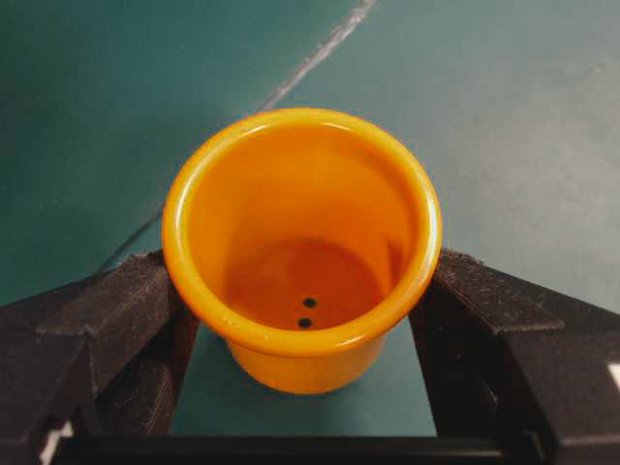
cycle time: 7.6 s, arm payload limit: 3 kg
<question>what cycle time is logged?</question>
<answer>The logged cycle time is 7.6 s.</answer>
<question>Depth of the surface at (188, 201) from the viewer? Roughly is fine. Reply in plain English.</question>
<answer>123 mm, roughly.</answer>
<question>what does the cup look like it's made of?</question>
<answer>It looks like smooth, glossy plastic.</answer>
<question>what is distance of the surface at (29, 54) to the camera
Roughly is fine. Reply in plain English.</question>
<answer>Around 222 mm.</answer>
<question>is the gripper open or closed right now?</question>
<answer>The gripper looks open, with its fingers spread on either side of the cup.</answer>
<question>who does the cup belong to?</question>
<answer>Can't tell from the photo.</answer>
